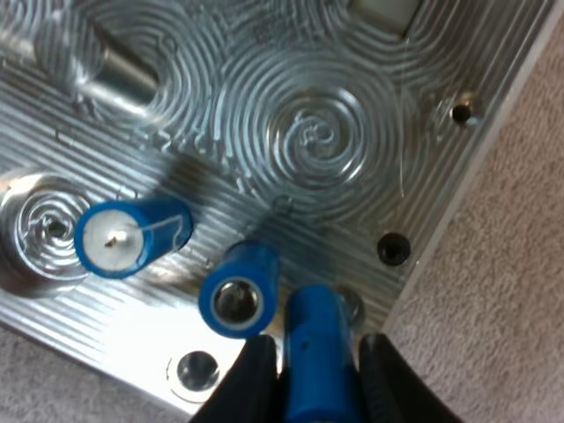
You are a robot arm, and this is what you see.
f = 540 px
Input: Quick check: how far is the point at (417,57) from the white cap at (132,239), in mm?
Output: 103
Input: Depth of the point at (417,57) from the viewer, in mm?
Output: 167
Input: How far back from the lens is the white cap at (132,239), in mm?
Output: 124
